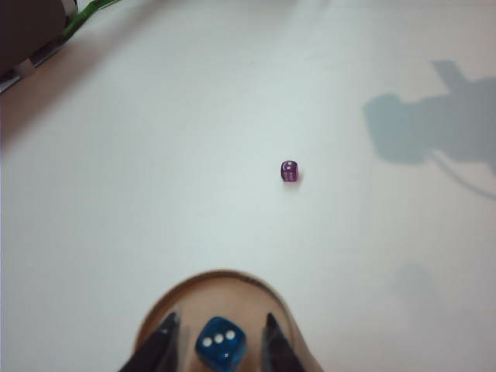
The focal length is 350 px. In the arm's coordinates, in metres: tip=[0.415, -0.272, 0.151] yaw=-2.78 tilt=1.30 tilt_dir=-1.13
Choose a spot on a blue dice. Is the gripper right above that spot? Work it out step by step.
Blue dice: pixel (221, 342)
Going straight down, the gripper lands at: (232, 342)
Offset right in the image ≈ -0.003 m
Offset up in the image ≈ 0.000 m
Image right, in the arm's axes = (cos(yaw), sin(yaw)) = (cos(-2.78), sin(-2.78)) = (-0.935, -0.354)
Image up, in the arm's axes = (-sin(yaw), cos(yaw)) = (0.354, -0.935)
Move = offset right × image right + offset up × image up = -0.003 × (-0.935, -0.354) + 0.000 × (0.354, -0.935) = (0.003, 0.001) m
New position = tip + move = (0.415, -0.272) + (0.003, 0.001) = (0.418, -0.271) m
Distance to move = √(0.003² + 0.001²) = 0.003 m
Lined up (within 0.02 m)? 0.003 < 0.02, so yes
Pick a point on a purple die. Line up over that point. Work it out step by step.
Purple die: pixel (290, 167)
Going straight down, the gripper lands at: (232, 342)
Offset right in the image ≈ 0.011 m
Offset up in the image ≈ 0.158 m
Image right, in the arm's axes = (cos(yaw), sin(yaw)) = (cos(-2.78), sin(-2.78)) = (-0.935, -0.354)
Image up, in the arm's axes = (-sin(yaw), cos(yaw)) = (0.354, -0.935)
Move = offset right × image right + offset up × image up = 0.011 × (-0.935, -0.354) + 0.158 × (0.354, -0.935) = (0.046, -0.152) m
New position = tip + move = (0.415, -0.272) + (0.046, -0.152) = (0.461, -0.424) m
Distance to move = √(0.046² + (-0.152)²) = 0.159 m
Already lined up (within 0.02 m)? 0.159 ≥ 0.02, so no
